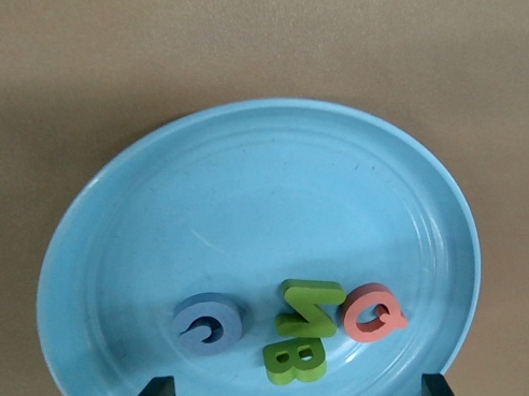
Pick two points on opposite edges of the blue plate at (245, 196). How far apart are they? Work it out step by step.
Real size ≈ 19.2 cm
Edge pixels: (39, 287), (477, 287)
Size in pixels = 477 − 39 = 438 px
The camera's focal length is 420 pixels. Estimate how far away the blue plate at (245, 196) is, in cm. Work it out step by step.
Distance = focal length × real size ÷ size in pixels = 420 × 19.2 ÷ 438 = 18.4 cm
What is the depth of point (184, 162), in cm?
17.0
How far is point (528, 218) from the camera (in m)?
0.232
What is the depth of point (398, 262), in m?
0.217
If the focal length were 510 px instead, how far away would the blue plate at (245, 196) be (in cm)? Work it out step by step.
Distance = focal length × real size ÷ size in pixels = 510 × 19.2 ÷ 438 = 22.4 cm
